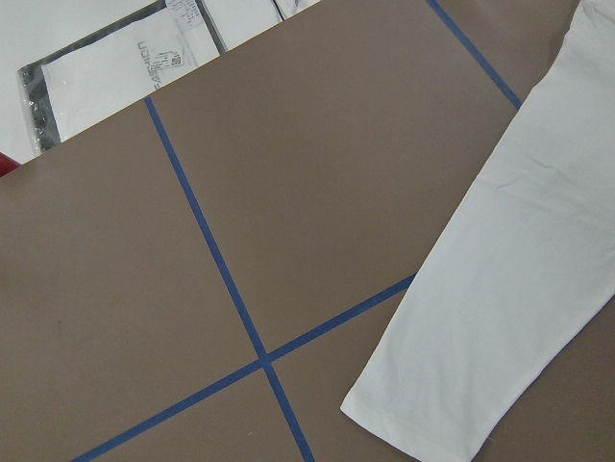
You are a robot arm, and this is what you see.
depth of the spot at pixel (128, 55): 78 cm
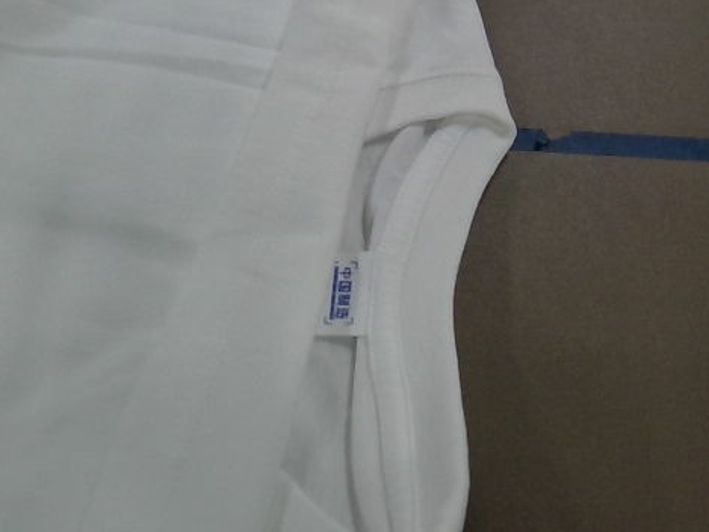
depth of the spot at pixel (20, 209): 25 cm
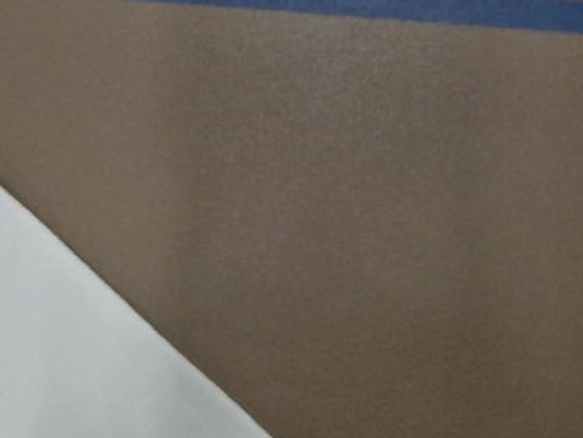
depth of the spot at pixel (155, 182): 18 cm
